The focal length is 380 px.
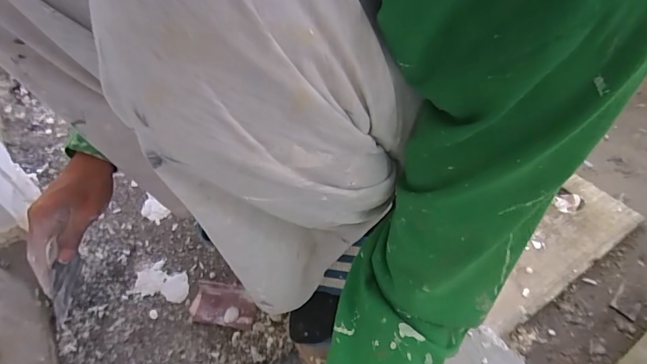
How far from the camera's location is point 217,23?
123 mm

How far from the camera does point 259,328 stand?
0.734 m

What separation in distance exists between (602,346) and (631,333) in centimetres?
9.8

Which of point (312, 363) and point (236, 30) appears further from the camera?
point (312, 363)

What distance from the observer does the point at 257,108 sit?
14.8cm

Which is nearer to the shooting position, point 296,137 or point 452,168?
point 296,137

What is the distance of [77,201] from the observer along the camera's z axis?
0.412 metres

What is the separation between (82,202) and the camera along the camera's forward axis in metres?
0.415

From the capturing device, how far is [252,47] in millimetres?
128

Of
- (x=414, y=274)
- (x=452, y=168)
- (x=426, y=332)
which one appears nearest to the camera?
(x=452, y=168)

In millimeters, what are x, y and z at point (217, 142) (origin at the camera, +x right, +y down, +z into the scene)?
(-43, -16, 153)

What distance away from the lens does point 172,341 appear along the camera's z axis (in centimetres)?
71.0

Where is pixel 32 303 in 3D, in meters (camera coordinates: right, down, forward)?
(-0.524, 0.219, 0.676)

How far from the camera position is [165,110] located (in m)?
0.144

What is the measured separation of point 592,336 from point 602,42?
3.911 ft

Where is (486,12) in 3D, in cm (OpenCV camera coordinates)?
(6.1, -6.4, 14.2)

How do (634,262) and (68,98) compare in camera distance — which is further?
(634,262)

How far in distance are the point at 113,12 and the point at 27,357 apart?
682mm

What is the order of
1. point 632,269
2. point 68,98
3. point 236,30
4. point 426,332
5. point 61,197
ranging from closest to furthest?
point 236,30 < point 426,332 < point 68,98 < point 61,197 < point 632,269

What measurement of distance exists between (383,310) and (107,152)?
341 mm

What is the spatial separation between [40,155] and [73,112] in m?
0.769

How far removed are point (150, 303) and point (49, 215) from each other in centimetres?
43.0

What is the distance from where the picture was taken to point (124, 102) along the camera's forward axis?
15.6cm
